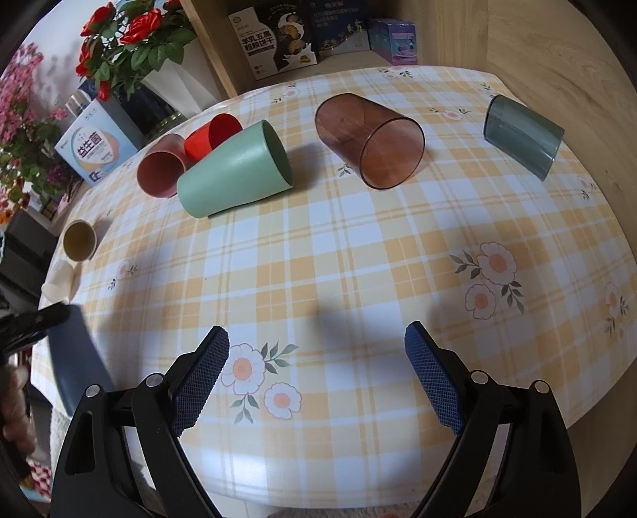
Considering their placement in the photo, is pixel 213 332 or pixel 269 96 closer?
pixel 213 332

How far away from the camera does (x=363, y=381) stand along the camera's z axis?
0.472ft

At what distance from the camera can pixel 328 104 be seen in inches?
7.81

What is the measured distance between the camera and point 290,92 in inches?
13.89

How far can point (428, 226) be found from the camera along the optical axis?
18.3cm

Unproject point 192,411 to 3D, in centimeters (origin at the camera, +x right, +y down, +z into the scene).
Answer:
(-4.5, 5.4, 7.1)

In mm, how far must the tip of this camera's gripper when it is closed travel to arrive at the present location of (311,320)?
42

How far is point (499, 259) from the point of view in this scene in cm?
15.5

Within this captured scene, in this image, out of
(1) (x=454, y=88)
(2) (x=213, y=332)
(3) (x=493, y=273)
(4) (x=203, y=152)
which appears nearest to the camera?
(2) (x=213, y=332)

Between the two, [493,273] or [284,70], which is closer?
[493,273]

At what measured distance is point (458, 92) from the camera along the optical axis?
0.279 meters

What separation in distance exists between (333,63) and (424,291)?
61.3cm

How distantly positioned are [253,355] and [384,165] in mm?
184

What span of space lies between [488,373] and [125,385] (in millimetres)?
322

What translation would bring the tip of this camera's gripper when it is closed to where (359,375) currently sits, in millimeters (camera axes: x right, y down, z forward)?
(28, 35, 17)

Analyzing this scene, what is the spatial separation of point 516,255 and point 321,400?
0.188 m

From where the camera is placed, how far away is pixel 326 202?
0.218m

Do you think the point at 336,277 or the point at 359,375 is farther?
the point at 336,277

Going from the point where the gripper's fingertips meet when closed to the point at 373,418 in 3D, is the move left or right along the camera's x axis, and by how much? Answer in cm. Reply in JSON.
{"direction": "right", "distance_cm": 3.6}

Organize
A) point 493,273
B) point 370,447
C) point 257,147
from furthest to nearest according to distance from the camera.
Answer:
point 257,147, point 493,273, point 370,447

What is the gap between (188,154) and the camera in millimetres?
271

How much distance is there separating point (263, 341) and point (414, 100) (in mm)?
363

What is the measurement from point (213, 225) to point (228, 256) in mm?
49

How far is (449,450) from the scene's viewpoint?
107 mm

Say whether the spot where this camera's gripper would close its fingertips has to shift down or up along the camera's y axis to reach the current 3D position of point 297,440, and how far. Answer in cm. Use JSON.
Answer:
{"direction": "down", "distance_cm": 8.0}

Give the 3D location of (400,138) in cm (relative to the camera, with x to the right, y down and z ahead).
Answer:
(6.9, -10.2, 17.1)

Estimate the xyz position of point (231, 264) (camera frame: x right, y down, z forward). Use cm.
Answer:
(-7.3, -0.1, 21.0)
